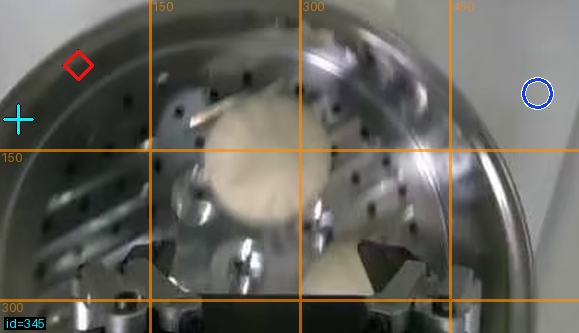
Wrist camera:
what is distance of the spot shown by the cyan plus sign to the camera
22 cm

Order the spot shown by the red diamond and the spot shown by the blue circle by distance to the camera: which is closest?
The spot shown by the red diamond

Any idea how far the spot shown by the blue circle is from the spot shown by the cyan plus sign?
48 cm

